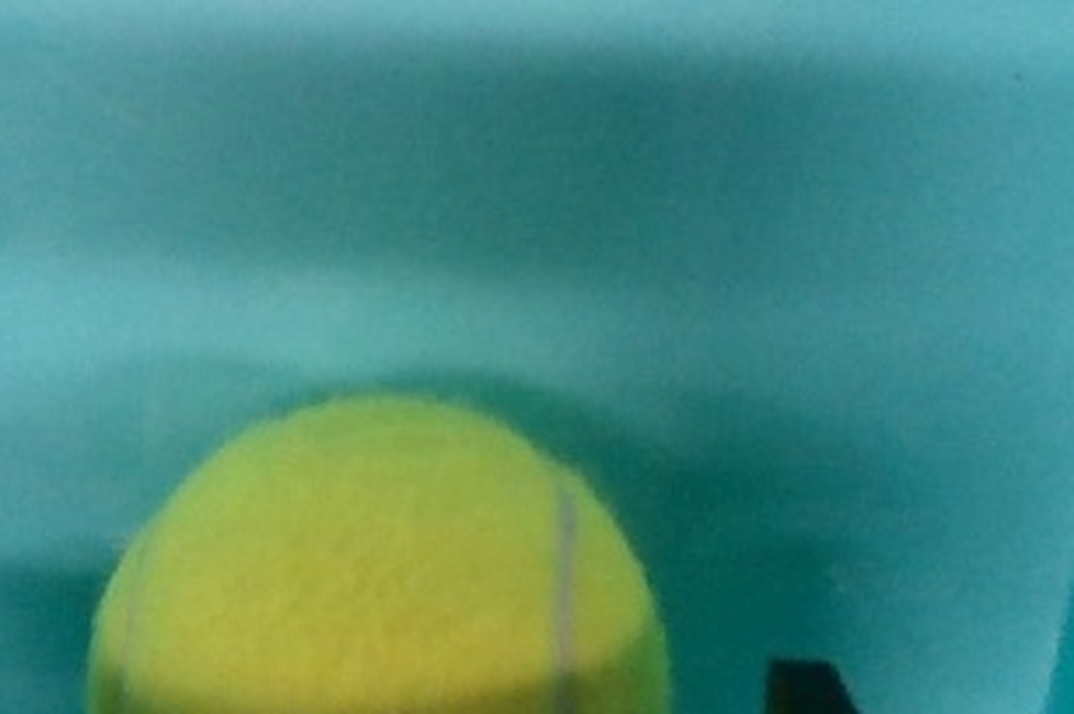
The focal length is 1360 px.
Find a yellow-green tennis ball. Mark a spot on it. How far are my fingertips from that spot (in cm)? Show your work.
Where the fingertips would meet: at (384, 694), depth: about 16.4 cm
Yellow-green tennis ball: at (383, 649), depth: about 14.0 cm
Ahead = object depth - fingertip depth = 14.0 - 16.4 = -2.4 cm
Right of the fingertips: about 0.1 cm
Down from the fingertips: about -1.3 cm
Distance = sqrt(ahead^2 + right^2 + down^2) = sqrt((-2.4)^2 + 0.1^2 + (-1.3)^2) = 2.7 cm
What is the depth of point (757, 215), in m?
0.19
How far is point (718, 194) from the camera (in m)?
0.19
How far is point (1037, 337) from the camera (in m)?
0.19
